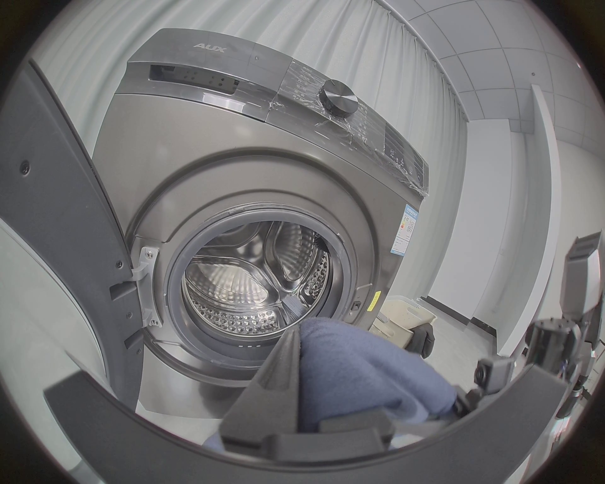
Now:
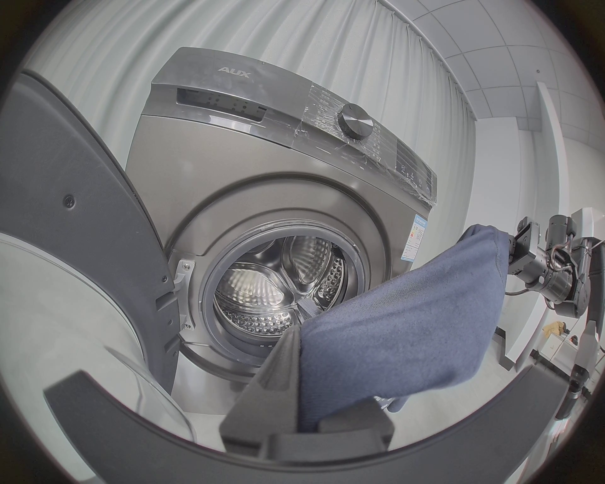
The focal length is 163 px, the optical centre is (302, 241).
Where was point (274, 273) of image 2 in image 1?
[258, 269]
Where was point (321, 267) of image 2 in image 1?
[307, 264]
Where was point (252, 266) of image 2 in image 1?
[235, 261]
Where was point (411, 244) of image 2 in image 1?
[402, 236]
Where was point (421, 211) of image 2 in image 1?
[411, 201]
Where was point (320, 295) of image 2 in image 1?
[307, 293]
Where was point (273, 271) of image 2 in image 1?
[256, 267]
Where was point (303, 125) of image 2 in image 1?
[280, 98]
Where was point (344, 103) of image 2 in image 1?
[326, 79]
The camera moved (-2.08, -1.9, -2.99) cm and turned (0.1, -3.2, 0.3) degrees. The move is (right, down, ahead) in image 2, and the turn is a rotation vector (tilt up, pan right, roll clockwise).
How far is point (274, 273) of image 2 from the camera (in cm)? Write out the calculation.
In image 1: (258, 269)
Lens distortion: small
Without the rotation = (258, 269) rotated by (-0.1, 3.2, -0.3) degrees = (268, 269)
Parallax in x = 268 - 274 = -6 px, too small to triangulate
Depth ~ 57.7 cm
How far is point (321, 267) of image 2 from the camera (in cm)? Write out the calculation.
In image 1: (307, 264)
Lens distortion: small
Without the rotation = (307, 264) rotated by (-0.1, 3.2, -0.3) degrees = (316, 264)
Parallax in x = 316 - 321 = -5 px, too small to triangulate
Depth ~ 64.2 cm
